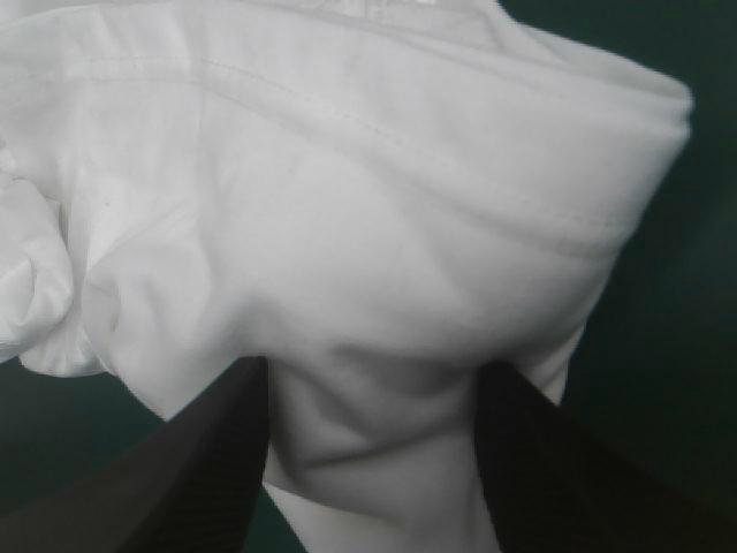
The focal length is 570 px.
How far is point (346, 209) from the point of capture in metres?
0.122

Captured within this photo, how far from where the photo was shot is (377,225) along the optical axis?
0.388 ft

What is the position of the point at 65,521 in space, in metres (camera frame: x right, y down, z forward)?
(-0.034, 0.030, 0.064)

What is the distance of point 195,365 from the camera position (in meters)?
0.142

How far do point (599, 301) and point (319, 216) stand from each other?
61 mm

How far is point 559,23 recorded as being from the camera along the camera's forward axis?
117mm

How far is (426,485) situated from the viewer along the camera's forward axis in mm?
131

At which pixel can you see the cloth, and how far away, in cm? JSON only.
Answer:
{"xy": [347, 207], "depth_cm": 12.2}

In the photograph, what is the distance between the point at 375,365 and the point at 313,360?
0.54 inches

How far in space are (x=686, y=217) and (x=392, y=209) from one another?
2.15 inches

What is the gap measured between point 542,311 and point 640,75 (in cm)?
4.7

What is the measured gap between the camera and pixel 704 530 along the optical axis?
2.52 inches

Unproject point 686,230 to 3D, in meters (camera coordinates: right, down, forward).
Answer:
(0.058, -0.003, 0.104)

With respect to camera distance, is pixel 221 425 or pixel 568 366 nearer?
pixel 221 425

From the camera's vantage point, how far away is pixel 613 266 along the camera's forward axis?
0.370ft

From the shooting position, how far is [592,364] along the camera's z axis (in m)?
0.118

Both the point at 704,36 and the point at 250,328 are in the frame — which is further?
the point at 250,328
